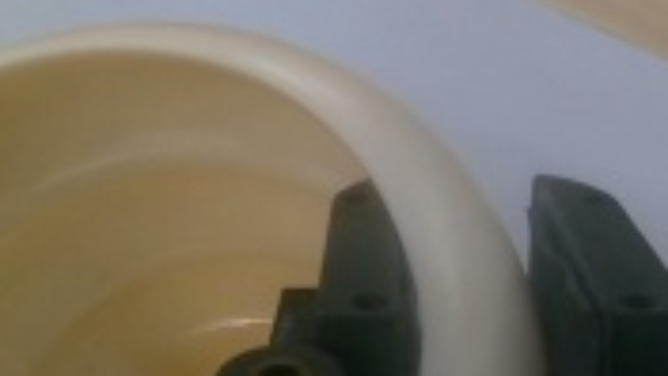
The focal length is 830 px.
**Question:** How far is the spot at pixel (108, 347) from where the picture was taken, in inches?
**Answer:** Estimated at 6.9 inches.

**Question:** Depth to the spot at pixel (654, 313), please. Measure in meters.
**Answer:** About 0.071 meters.

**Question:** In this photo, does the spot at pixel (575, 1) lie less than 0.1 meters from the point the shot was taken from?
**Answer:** No

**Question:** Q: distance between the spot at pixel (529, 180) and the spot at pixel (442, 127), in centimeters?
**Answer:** About 3.4 centimeters, straight-line.

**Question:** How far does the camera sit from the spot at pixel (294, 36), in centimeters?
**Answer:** Estimated at 29.7 centimeters.

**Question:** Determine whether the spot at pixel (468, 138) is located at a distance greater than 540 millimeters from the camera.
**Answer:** No

